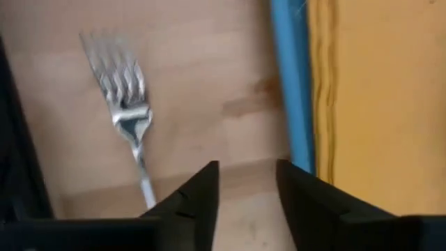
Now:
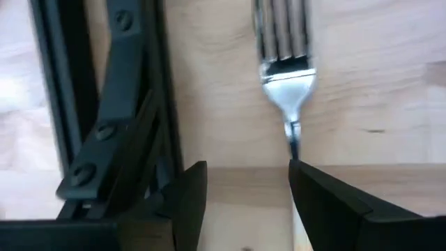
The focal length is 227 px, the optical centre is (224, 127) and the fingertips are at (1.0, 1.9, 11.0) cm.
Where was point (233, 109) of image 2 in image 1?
[90, 142]
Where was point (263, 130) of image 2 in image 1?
[116, 156]
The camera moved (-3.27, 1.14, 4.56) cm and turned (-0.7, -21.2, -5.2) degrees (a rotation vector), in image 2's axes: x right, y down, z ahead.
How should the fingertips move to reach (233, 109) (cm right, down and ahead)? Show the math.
Match in image 1: (90, 142)
Lens distortion: small
Without the rotation = (90, 142) rotated by (0.7, 21.2, 5.2) degrees = (186, 130)
Parallax in x = 186 - 233 = -47 px
Pixels from centre = 186 - 224 = -38 px
Depth = (focal length * move right - pixels from centre * move ahead) / parallax = (227 * (-3.27) - (-38) * 4.56) / (-47) = (-742.29 - (-173.28)) / (-47) = -569.01 / (-47) = 12.1 cm
Right of the camera = (x - centre x) * depth / focal length = (233 - 224) * 12.1 / 227 = 0.5 cm
Down from the camera = (y - centre y) * depth / focal length = (109 - 127) * 12.1 / 227 = -1.0 cm
Offset = (right, down, depth) - fingertips = (0.5, -1.0, 12.1) - (1.0, 1.9, 11.0) = (-0.5, -2.9, 1.1) cm
Would the fingertips close on that exact spot? no
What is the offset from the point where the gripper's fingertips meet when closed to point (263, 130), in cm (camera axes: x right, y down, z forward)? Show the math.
Match in image 1: (116, 156)
Lens distortion: small
Without the rotation = (116, 156) rotated by (0.7, 21.2, 5.2) degrees = (205, 145)
Parallax in x = 205 - 263 = -58 px
Pixels from centre = 205 - 224 = -19 px
Depth = (focal length * move right - pixels from centre * move ahead) / parallax = (227 * (-3.27) - (-19) * 4.56) / (-58) = (-742.29 - (-86.64)) / (-58) = -655.65 / (-58) = 11.3 cm
Right of the camera = (x - centre x) * depth / focal length = (263 - 224) * 11.3 / 227 = 1.9 cm
Down from the camera = (y - centre y) * depth / focal length = (130 - 127) * 11.3 / 227 = 0.1 cm
Offset = (right, down, depth) - fingertips = (1.9, 0.1, 11.3) - (1.0, 1.9, 11.0) = (0.9, -1.8, 0.3) cm
Would the fingertips close on that exact spot? maybe
